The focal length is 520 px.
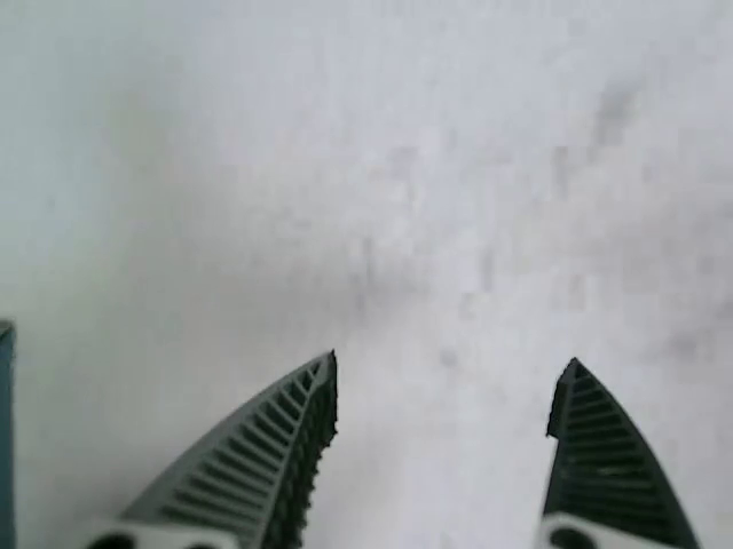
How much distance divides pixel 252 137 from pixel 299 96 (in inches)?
0.92

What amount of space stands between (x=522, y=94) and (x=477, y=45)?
24 mm

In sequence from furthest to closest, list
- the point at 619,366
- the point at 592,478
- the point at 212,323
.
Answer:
1. the point at 212,323
2. the point at 619,366
3. the point at 592,478

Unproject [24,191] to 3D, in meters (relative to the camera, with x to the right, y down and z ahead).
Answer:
(-0.139, -0.034, 0.209)

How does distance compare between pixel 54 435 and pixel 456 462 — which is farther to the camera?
pixel 54 435

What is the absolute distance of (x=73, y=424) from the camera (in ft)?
0.647

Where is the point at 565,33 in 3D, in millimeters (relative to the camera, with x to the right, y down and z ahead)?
(68, -83, 178)

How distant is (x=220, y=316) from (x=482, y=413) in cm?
10.0

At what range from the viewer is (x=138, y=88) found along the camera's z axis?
20.5 centimetres

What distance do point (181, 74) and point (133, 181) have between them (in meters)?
0.045

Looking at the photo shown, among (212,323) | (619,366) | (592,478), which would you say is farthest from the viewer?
(212,323)

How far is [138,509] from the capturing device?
0.265ft

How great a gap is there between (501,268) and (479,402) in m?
0.046

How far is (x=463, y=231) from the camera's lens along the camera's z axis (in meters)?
0.179

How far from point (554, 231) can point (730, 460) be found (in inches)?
3.49

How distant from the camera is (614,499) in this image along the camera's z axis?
8.3cm

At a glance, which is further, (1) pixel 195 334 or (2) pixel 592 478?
(1) pixel 195 334

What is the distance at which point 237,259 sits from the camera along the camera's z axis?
19.2 centimetres

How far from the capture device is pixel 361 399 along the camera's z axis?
180 millimetres

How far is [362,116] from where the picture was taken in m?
0.188

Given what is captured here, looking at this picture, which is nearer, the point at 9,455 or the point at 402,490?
the point at 402,490

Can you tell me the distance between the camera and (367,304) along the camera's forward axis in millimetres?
183

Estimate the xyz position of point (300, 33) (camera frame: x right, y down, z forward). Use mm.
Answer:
(-25, -91, 195)
